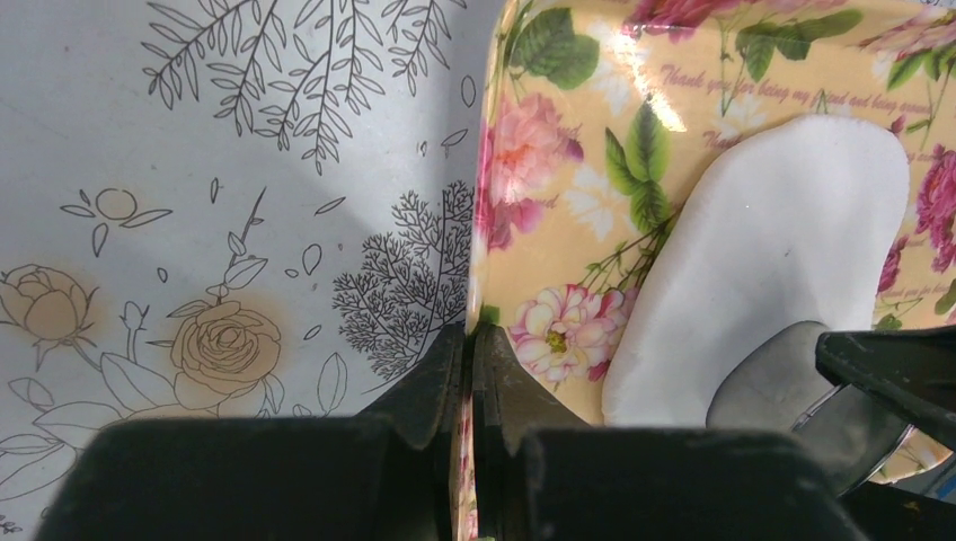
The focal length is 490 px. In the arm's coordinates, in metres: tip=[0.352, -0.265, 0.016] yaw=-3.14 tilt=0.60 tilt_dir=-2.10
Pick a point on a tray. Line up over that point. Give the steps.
Tray: pixel (635, 85)
Going straight down, the gripper lands at: (470, 333)
Gap right in the picture ≈ 0.047 m
Gap up in the picture ≈ 0.073 m
Picture right, in the arm's axes = (cos(yaw), sin(yaw)) = (cos(-3.14), sin(-3.14)) = (-1.000, -0.002)
Picture up, in the arm's axes = (-sin(yaw), cos(yaw)) = (0.002, -1.000)
Move = gap right × picture right + gap up × picture up = 0.047 × (-1.000, -0.002) + 0.073 × (0.002, -1.000) = (-0.047, -0.073) m
Goal = tip + move = (0.352, -0.265) + (-0.047, -0.073) = (0.305, -0.338) m
Distance to move = √((-0.047)² + (-0.073)²) = 0.087 m
Lined up to begin with (within 0.02 m)? 0.087 ≥ 0.02, so no
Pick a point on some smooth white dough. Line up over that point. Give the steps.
Smooth white dough: pixel (775, 250)
Going straight down, the gripper lands at: (470, 333)
Gap right in the picture ≈ 0.104 m
Gap up in the picture ≈ 0.021 m
Picture right, in the arm's axes = (cos(yaw), sin(yaw)) = (cos(-3.14), sin(-3.14)) = (-1.000, -0.002)
Picture up, in the arm's axes = (-sin(yaw), cos(yaw)) = (0.002, -1.000)
Move = gap right × picture right + gap up × picture up = 0.104 × (-1.000, -0.002) + 0.021 × (0.002, -1.000) = (-0.104, -0.021) m
Goal = tip + move = (0.352, -0.265) + (-0.104, -0.021) = (0.248, -0.286) m
Distance to move = √((-0.104)² + (-0.021)²) = 0.106 m
Lined up to begin with (within 0.02 m)? 0.106 ≥ 0.02, so no
